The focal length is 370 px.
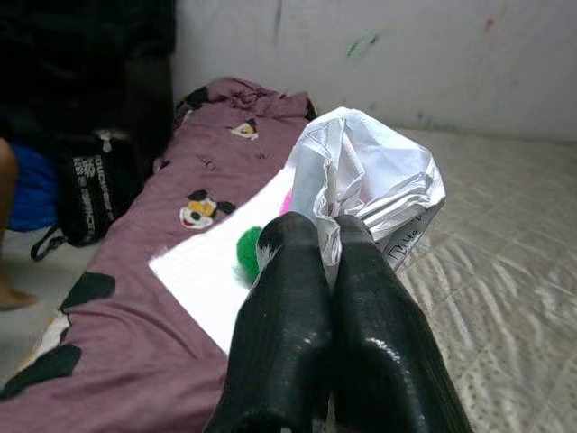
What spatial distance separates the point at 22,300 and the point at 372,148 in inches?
49.16

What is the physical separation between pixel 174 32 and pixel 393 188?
116.0 cm

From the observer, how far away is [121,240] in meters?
0.684

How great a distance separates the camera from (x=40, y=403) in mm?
399

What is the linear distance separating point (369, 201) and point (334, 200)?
16 millimetres

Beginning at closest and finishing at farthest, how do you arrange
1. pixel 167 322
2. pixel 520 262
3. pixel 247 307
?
pixel 247 307 < pixel 167 322 < pixel 520 262

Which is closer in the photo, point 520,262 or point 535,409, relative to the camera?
point 535,409

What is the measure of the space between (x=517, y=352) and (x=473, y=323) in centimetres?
6.9

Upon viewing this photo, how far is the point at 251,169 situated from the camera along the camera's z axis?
947 mm

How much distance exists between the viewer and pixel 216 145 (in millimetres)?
1025

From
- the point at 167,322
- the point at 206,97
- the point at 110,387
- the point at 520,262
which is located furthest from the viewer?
the point at 206,97

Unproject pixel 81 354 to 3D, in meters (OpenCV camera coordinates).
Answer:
(-0.262, 0.181, 0.464)

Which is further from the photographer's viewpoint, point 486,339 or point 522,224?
point 522,224

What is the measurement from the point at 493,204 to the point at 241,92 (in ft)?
2.854

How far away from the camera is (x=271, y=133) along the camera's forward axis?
113.2 centimetres

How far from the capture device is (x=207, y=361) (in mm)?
462

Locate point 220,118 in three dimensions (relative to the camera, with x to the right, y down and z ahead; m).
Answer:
(-0.217, -0.295, 1.170)

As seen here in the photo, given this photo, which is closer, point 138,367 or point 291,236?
point 291,236

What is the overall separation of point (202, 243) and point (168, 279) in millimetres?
17

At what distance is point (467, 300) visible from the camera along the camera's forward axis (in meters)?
0.640

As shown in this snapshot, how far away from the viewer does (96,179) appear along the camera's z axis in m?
1.153

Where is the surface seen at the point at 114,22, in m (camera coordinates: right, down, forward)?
(-0.427, -0.462, 0.898)

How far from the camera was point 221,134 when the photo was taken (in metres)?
1.078
